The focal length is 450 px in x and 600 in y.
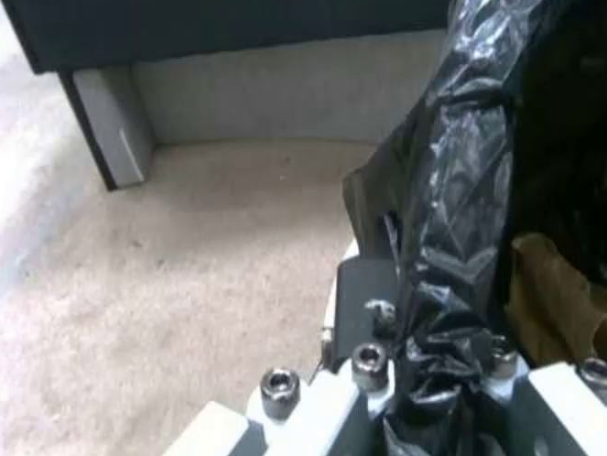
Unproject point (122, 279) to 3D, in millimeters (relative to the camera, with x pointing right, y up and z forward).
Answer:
(-263, -57, 679)

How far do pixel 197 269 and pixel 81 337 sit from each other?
161 mm

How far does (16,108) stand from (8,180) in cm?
30.5

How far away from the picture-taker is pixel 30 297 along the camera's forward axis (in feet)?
2.274

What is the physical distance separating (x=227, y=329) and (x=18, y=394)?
0.845 feet

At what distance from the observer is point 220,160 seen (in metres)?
0.844

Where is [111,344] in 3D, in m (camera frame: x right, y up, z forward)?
(-0.247, -0.114, 0.601)

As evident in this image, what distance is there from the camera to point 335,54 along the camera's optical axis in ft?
2.433

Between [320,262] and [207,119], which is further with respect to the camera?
[207,119]

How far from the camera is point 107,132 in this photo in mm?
786

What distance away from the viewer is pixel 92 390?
55.8 cm

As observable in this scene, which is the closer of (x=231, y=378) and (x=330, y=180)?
(x=231, y=378)

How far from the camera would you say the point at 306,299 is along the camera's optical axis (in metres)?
0.582

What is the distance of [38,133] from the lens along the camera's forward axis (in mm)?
1053

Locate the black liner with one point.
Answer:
(438, 398)

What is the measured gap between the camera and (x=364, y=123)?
800 millimetres

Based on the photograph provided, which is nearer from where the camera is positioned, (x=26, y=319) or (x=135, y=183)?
(x=26, y=319)

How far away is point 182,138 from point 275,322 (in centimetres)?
44.1
